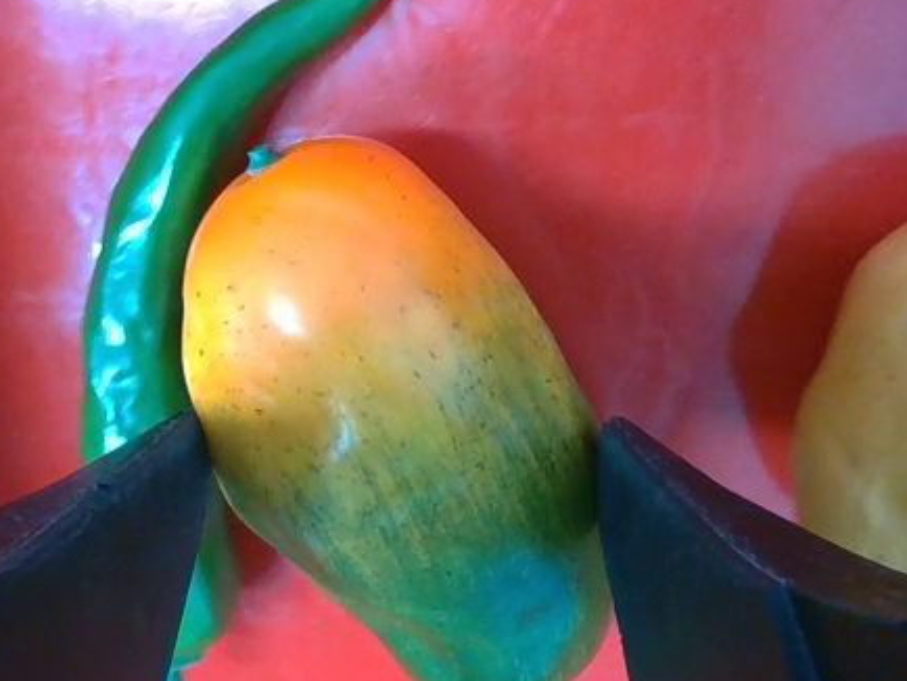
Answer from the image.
The maximum extent of the food located at column 400, row 425 is roughly 98mm.
The food located at column 400, row 425 is roughly 59mm across.
